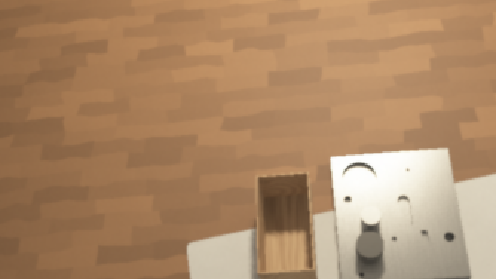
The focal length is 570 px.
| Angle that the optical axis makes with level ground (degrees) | 57 deg |
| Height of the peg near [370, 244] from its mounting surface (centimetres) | 2.7 cm |
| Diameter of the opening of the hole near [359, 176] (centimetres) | 5.3 cm |
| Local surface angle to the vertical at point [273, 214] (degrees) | 90 deg |
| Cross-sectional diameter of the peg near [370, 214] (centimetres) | 2.8 cm |
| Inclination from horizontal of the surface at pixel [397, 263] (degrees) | 0 deg |
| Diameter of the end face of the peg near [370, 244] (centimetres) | 3.8 cm |
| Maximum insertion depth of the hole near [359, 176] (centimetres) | 0.9 cm |
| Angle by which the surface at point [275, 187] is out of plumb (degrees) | 0 deg |
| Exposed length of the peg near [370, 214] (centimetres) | 2.4 cm |
